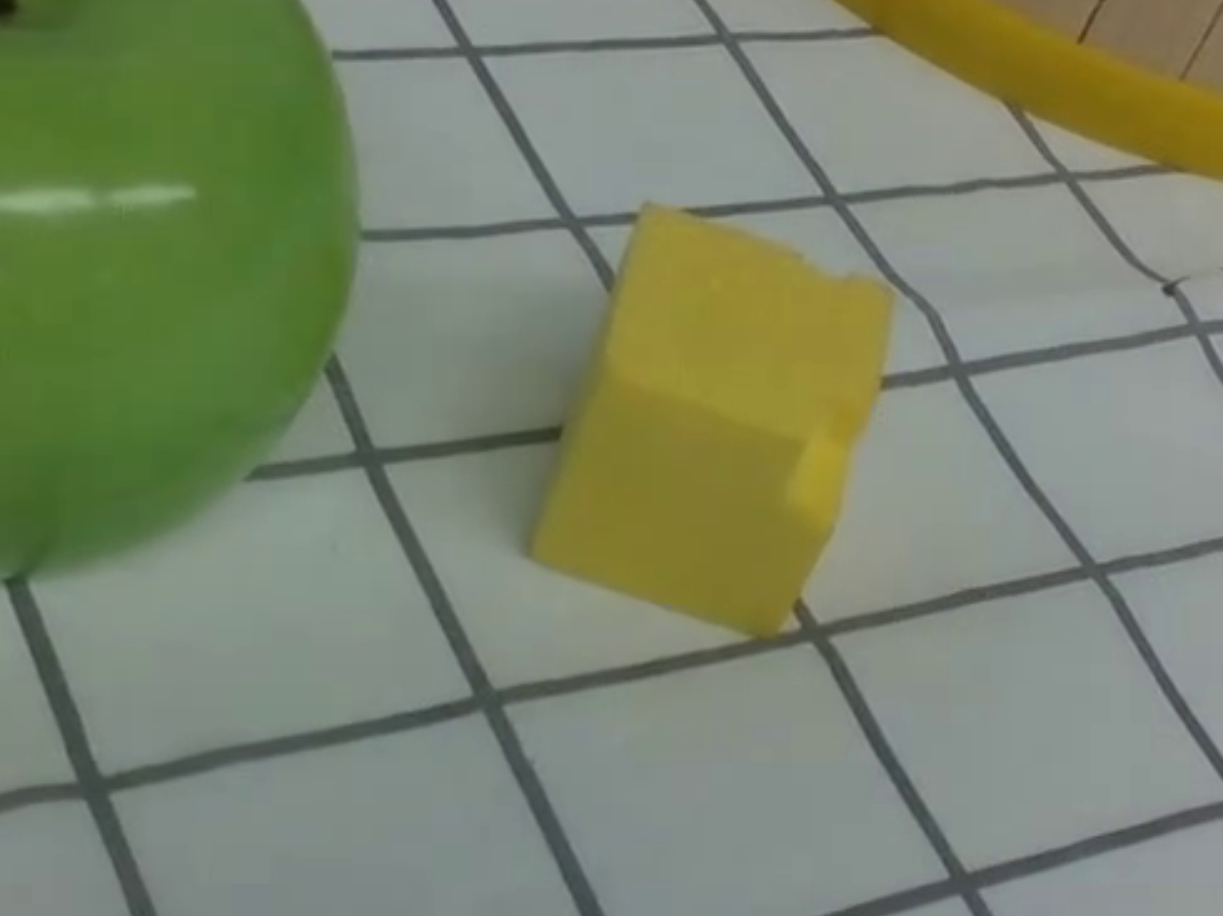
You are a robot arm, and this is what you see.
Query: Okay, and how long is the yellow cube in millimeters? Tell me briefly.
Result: Maybe 47 mm.
